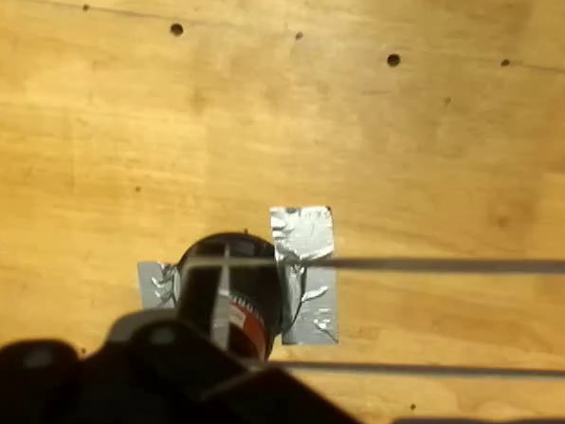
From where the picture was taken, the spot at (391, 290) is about 0.573m away.
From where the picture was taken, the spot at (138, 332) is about 0.117m away.
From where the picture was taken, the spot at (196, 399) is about 0.097m away.
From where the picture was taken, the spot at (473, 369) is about 0.588m away.
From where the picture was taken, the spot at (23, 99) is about 0.542m away.
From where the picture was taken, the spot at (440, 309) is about 0.573m away.
